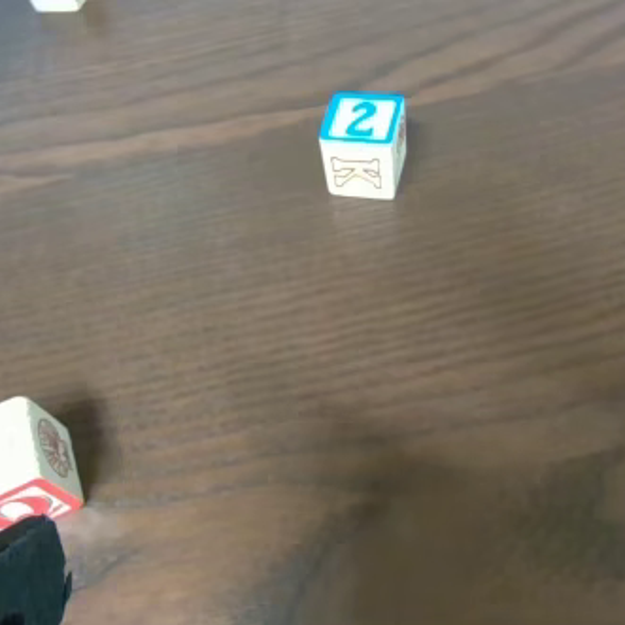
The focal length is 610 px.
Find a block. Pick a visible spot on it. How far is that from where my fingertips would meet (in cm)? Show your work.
Where the fingertips would meet: pixel (351, 562), depth ~ 9.5 cm
Block: pixel (361, 135), depth ~ 23.5 cm
Ahead = object depth - fingertip depth = 23.5 - 9.5 = 14.0 cm
Right of the fingertips ~ 0.3 cm
Down from the fingertips ~ -11.2 cm
Distance = sqrt(ahead**2 + right**2 + down**2) = sqrt(14.0**2 + 0.3**2 + (-11.2)**2) = 17.9 cm
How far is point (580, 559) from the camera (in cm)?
17.7
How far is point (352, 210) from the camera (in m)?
0.256
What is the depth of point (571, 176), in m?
0.253
